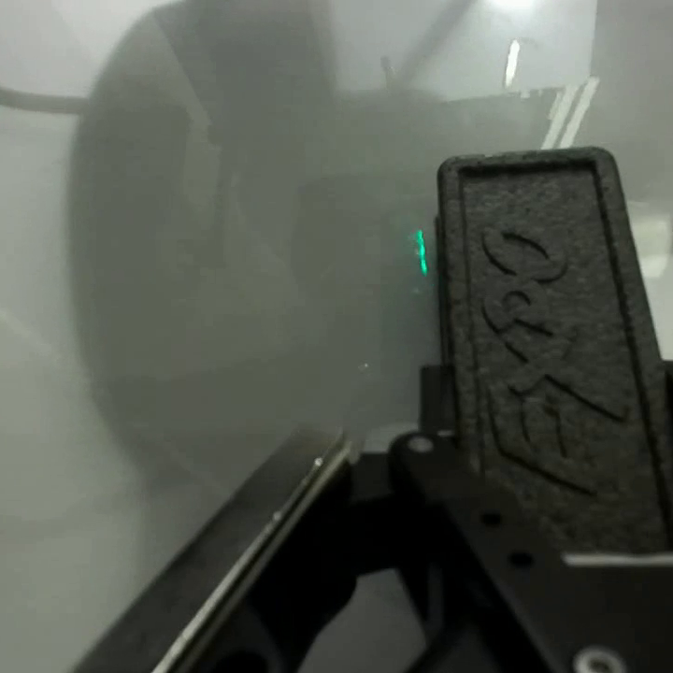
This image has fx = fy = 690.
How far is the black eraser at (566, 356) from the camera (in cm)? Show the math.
Actual size ≈ 4.9 cm
Endpoints: (452, 381), (654, 337)
Size in pixels = √((654 - 452)² + (381 - 337)²) = 207 px
Distance = focal length · actual size / size in pixels = 690 · 4.9 / 207 = 16.3 cm
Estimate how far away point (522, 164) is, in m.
0.190
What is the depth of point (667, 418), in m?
0.150
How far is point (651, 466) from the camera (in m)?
0.145
